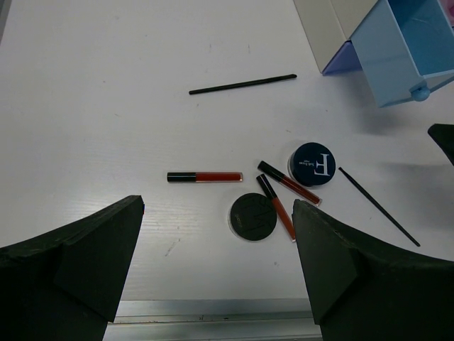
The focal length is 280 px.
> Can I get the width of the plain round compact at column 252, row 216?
6.2 centimeters
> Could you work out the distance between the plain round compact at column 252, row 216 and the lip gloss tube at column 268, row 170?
7.5 centimeters
